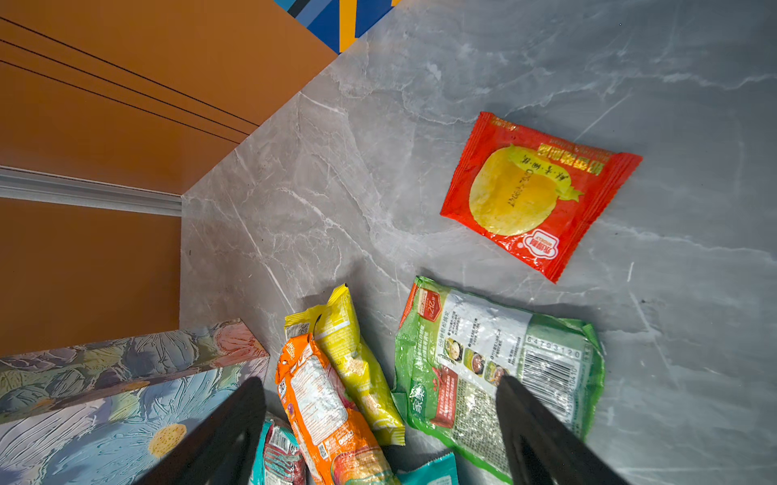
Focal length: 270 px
**Which way should the wrist shift in the image, left or right, to go from hovering above the orange packet located at (338, 445) to hovering above the red snack packet located at (535, 186)?
A. left
B. right**
B

**To stack the orange packet located at (338, 445) on top of the red snack packet located at (535, 186), which way across the picture must the orange packet located at (338, 445) be moved, right or left?
A. right
B. left**
A

**If this photo were flipped upside down, would the green packet located at (468, 340) appear above the red snack packet located at (535, 186)?
A. no
B. yes**
B

